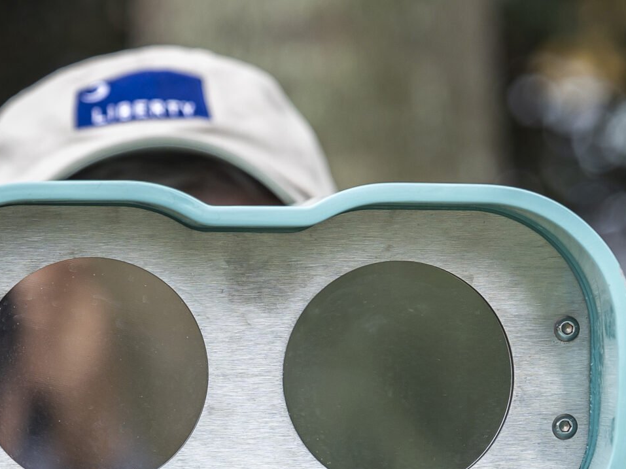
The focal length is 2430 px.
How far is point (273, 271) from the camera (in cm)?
97.8
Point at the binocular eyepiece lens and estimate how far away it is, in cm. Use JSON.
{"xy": [91, 372], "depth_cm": 97.8}
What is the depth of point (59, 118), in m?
1.370
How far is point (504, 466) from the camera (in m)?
0.995
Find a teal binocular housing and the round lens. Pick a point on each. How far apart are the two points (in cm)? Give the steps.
Teal binocular housing: at (256, 375), depth ≈ 98.3 cm
Round lens: at (398, 375), depth ≈ 99.0 cm
Difference in the image plane ≈ 5.8 cm
Depth difference = 99.0 - 98.3 = 0.7 cm
Total distance = √(difference in the image plane² + depth difference²) = √(5.8² + 0.7²) = 5.8 cm
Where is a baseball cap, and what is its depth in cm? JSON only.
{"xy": [154, 119], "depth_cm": 135.0}
